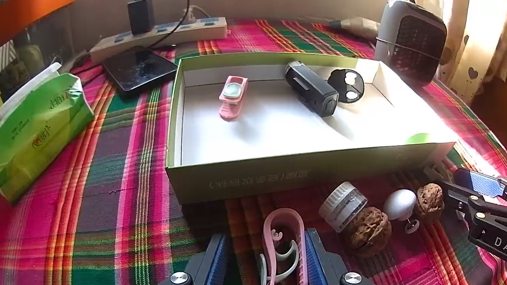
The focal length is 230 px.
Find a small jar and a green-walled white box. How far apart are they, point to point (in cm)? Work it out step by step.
Small jar: at (341, 204), depth ≈ 12.1 cm
Green-walled white box: at (302, 173), depth ≈ 13.7 cm
Gap across the image ≈ 2.6 cm
Depth gap = 13.7 - 12.1 = 1.6 cm
Distance = √(gap across the image² + depth gap²) = √(2.6² + 1.6²) = 3.1 cm
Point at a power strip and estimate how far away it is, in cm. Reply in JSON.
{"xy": [162, 36], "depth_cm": 29.9}
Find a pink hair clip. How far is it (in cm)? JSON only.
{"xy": [284, 251], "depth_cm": 12.6}
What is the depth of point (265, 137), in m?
0.181
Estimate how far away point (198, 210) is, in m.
0.137
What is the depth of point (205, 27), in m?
0.310
